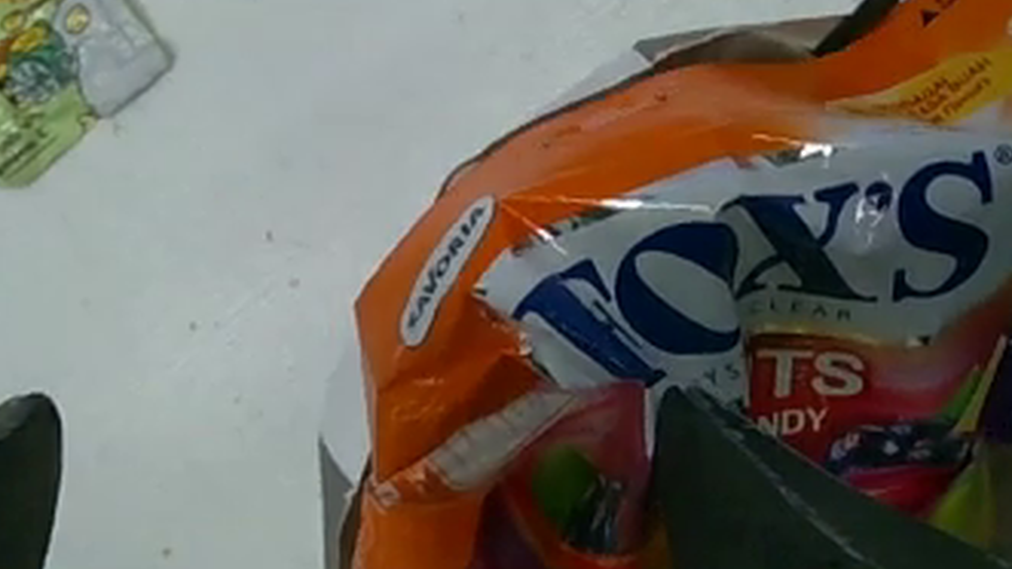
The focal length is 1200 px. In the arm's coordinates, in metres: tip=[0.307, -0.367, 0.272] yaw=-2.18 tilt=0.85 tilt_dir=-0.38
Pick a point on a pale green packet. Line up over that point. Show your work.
Pale green packet: at (16, 13)
Spot straight below the gripper: (386, 390)
Gap right in the image ≈ -0.208 m
Gap up in the image ≈ 0.088 m
Image right, in the arm's axes = (cos(yaw), sin(yaw)) = (cos(-2.18), sin(-2.18)) = (-0.572, -0.820)
Image up, in the arm's axes = (-sin(yaw), cos(yaw)) = (0.820, -0.572)
Move = gap right * image right + gap up * image up = -0.208 * (-0.572, -0.820) + 0.088 * (0.820, -0.572) = (0.191, 0.120) m
Target = tip + move = (0.307, -0.367) + (0.191, 0.120) = (0.498, -0.247) m
Distance to move = sqrt(0.191^2 + 0.120^2) = 0.226 m
Lined up before the move (within 0.02 m)? 0.226 >= 0.02, so no
